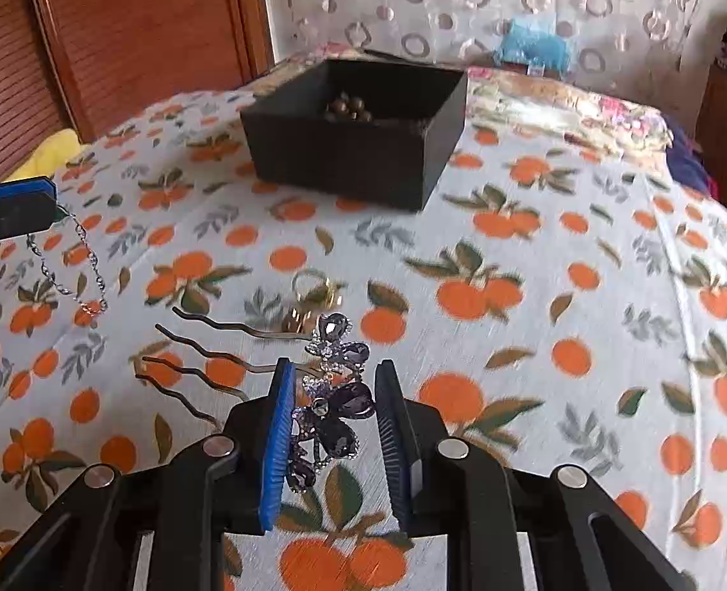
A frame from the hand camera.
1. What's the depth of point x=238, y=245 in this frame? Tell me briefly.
Approximately 23.0 cm.
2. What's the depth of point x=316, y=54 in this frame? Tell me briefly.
Approximately 129.3 cm.
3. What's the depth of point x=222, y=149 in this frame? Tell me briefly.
Approximately 31.6 cm.
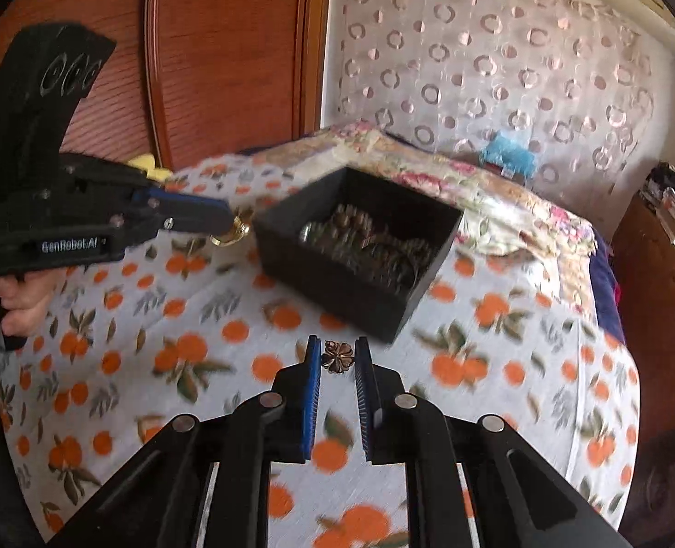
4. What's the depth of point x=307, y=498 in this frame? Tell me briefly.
Approximately 12.1 cm.
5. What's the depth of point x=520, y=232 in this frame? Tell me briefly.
Approximately 84.3 cm.
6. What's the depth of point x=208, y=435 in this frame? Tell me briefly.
Approximately 6.4 cm.
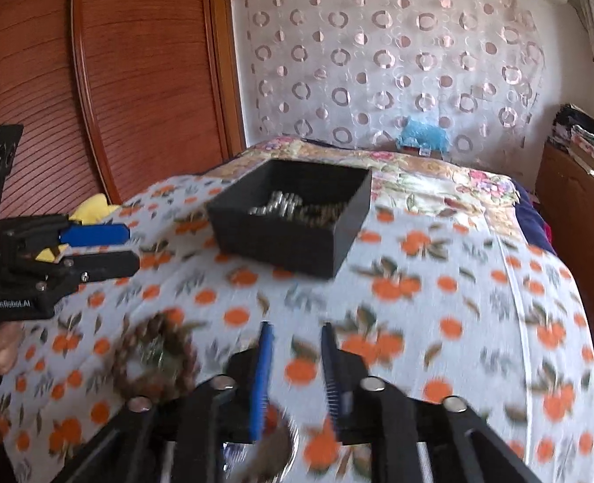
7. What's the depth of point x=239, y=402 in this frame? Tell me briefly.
Approximately 6.9 cm.
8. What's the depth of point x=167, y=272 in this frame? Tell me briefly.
Approximately 25.6 cm.
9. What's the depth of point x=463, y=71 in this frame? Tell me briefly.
Approximately 134.1 cm.
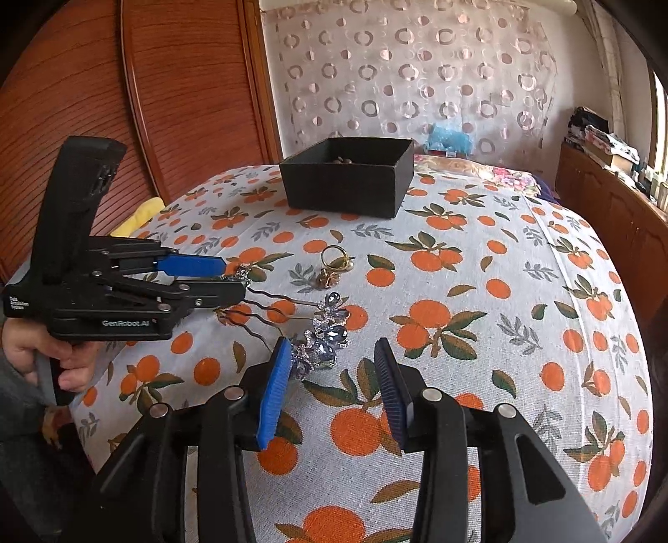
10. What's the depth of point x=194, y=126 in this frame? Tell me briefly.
Approximately 83.2 cm.
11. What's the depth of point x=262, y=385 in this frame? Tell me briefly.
Approximately 8.2 cm.
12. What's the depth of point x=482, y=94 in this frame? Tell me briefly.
Approximately 128.6 cm.
